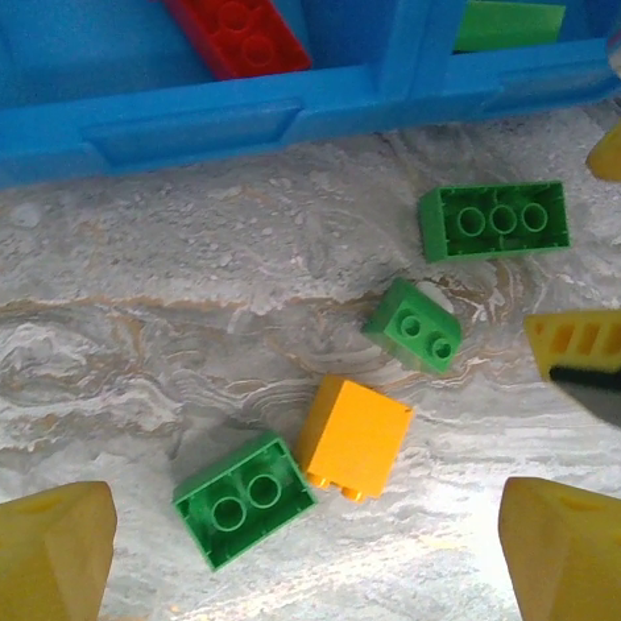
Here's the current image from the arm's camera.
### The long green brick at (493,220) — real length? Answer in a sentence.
At full length, the long green brick at (493,220) measures close to 6.7 centimeters.

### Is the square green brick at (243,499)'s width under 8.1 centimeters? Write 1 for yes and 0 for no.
1

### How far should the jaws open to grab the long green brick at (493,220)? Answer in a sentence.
The long green brick at (493,220) has a width of 3.1 centimeters.

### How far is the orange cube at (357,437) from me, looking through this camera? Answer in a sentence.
The image puts the orange cube at (357,437) at a depth of 20.1 centimeters.

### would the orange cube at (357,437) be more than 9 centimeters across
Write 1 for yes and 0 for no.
0

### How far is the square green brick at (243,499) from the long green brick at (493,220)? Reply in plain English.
Straight-line distance, the square green brick at (243,499) to the long green brick at (493,220): 16.6 centimeters.

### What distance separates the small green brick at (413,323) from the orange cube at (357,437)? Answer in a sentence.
The distance separating the small green brick at (413,323) and the orange cube at (357,437) is roughly 5.1 centimeters.

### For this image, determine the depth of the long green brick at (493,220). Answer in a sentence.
The estimated depth of the long green brick at (493,220) from the camera is 23.9 centimeters.

